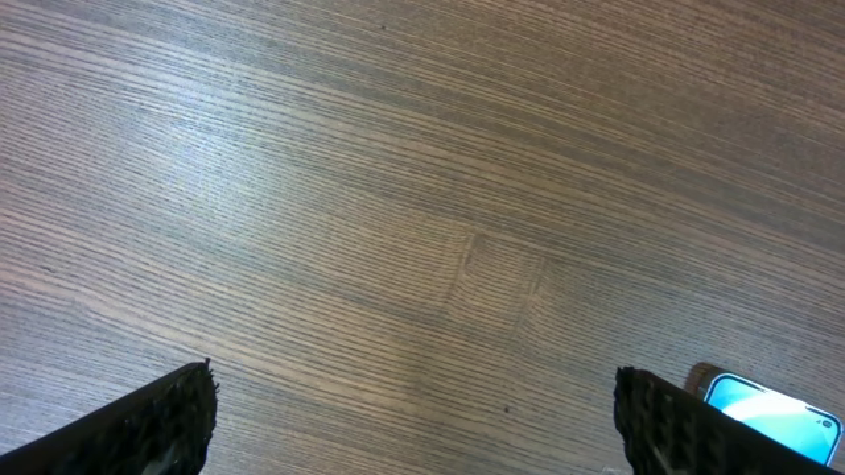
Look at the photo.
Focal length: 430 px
In the picture from the camera on the wrist, what's the up/down difference between the phone and the gripper's direction line, in metres? Return JSON. Count down as positive.
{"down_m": 0.104}
How far forward must the end effector still travel before its fingertips come level with the phone, in metres? Return JSON.
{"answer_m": 0.077}
Align with the phone: left or right? Return JSON.
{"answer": "right"}
